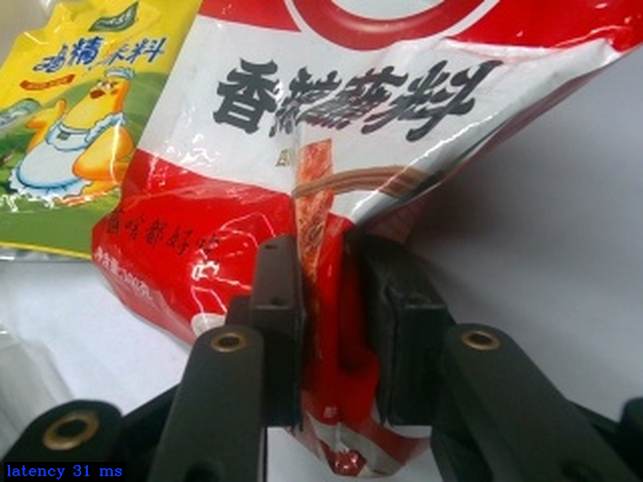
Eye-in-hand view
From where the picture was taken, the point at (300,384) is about 75mm away.
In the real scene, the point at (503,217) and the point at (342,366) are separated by 84mm, point to point.
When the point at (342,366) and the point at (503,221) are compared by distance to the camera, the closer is the point at (342,366).
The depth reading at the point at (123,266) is 134mm.
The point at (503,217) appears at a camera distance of 138mm.
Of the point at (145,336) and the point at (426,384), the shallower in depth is the point at (426,384).
